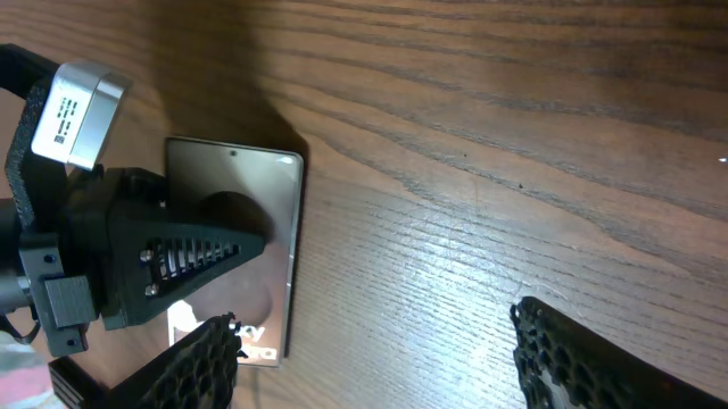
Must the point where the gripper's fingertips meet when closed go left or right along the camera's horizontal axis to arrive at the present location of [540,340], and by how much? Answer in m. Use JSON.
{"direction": "right", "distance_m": 0.042}

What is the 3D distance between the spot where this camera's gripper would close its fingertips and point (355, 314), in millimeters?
135

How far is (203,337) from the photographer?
8.3 cm

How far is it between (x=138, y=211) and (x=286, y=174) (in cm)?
7.8

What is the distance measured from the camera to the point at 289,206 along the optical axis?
0.221 metres

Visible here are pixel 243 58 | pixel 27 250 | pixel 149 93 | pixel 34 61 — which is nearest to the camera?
pixel 27 250

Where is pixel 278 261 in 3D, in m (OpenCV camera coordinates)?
(-0.052, 0.038, 0.235)

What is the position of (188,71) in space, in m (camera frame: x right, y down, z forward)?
(-0.117, -0.090, 0.250)

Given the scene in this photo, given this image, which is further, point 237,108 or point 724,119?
point 237,108

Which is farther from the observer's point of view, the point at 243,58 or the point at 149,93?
the point at 149,93

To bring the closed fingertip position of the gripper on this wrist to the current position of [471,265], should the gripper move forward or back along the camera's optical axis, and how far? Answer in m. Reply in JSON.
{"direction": "forward", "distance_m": 0.085}

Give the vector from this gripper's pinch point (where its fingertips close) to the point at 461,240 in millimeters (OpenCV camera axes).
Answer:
(49, -17, 85)

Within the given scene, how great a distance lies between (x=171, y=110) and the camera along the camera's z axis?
269mm

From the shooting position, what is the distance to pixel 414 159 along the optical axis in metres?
0.182

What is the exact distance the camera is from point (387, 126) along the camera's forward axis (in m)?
0.185

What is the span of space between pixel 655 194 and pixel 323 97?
154 mm

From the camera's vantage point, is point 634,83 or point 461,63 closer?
point 634,83

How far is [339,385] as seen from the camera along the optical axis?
0.819 ft

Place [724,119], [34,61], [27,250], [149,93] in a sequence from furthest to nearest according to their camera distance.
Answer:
[149,93]
[34,61]
[27,250]
[724,119]

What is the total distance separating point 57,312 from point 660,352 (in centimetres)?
25.1

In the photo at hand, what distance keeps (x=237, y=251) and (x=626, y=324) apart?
19.5 centimetres

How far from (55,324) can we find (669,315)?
25.5cm

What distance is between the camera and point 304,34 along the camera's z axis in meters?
0.196

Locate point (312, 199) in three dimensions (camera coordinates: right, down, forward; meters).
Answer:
(-0.029, -0.002, 0.221)

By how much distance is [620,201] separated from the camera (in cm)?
14.2

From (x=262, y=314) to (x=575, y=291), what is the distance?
0.611ft

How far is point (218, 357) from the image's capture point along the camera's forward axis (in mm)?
92
